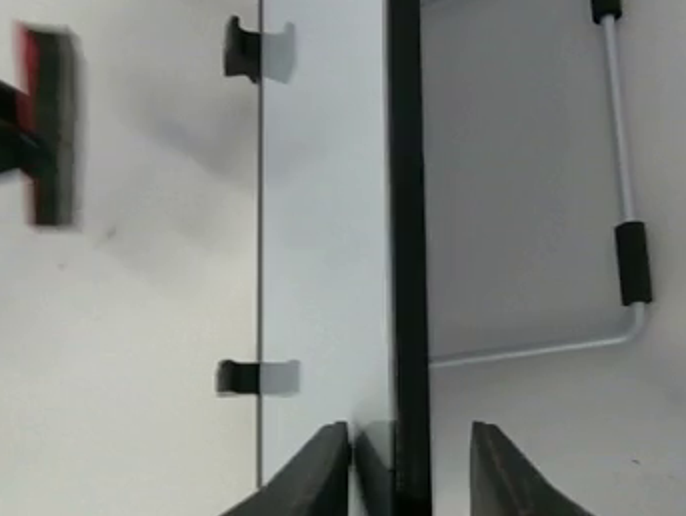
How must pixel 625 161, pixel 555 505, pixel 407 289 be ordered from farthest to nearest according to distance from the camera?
pixel 625 161 → pixel 407 289 → pixel 555 505

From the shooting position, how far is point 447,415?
0.281 m

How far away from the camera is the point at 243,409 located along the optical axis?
1.146ft

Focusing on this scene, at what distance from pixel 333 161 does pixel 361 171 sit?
0.029 m

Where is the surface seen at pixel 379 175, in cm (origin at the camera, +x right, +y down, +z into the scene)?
(0.6, -1.3, 13.0)

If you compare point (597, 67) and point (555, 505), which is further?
point (597, 67)

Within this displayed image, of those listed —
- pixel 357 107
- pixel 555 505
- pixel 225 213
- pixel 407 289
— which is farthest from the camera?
pixel 225 213

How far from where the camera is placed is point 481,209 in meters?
0.290

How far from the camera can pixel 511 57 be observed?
0.972 ft

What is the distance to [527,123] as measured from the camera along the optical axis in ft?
0.937

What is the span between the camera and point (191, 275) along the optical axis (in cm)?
39.1

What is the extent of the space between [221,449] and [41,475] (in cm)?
14.8

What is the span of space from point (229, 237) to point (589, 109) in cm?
18.1

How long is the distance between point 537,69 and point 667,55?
47 mm

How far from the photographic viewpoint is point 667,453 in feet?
0.749

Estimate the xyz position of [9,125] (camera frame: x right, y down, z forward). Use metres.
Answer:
(-0.115, -0.045, 0.287)

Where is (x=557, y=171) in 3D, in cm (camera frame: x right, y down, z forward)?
(7.5, -3.0, 27.4)

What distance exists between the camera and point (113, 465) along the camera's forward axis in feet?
1.317

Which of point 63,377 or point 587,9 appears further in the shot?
point 63,377

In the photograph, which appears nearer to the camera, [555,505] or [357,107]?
[555,505]

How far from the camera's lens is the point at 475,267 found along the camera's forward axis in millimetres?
286

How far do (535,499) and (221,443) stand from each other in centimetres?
27.3

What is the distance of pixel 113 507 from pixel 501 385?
0.749 feet
